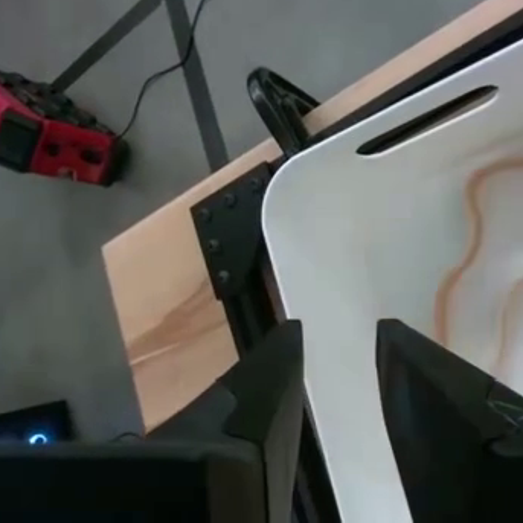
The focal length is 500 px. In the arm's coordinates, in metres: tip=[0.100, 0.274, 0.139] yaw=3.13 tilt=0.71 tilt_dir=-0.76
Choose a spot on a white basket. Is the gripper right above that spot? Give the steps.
White basket: pixel (383, 203)
Where the gripper would land: (476, 322)
Error right in the image ≈ -0.030 m
Error up in the image ≈ 0.052 m
Image right, in the arm's axes = (cos(yaw), sin(yaw)) = (cos(3.13), sin(3.13)) = (-1.000, 0.012)
Image up, in the arm's axes = (-sin(yaw), cos(yaw)) = (-0.012, -1.000)
Move = error right × image right + error up × image up = -0.030 × (-1.000, 0.012) + 0.052 × (-0.012, -1.000) = (0.029, -0.052) m
New position = tip + move = (0.100, 0.274) + (0.029, -0.052) = (0.129, 0.222) m
Distance to move = √(0.029² + (-0.052)²) = 0.060 m
Lined up (within 0.02 m)? 0.060 ≥ 0.02, so no
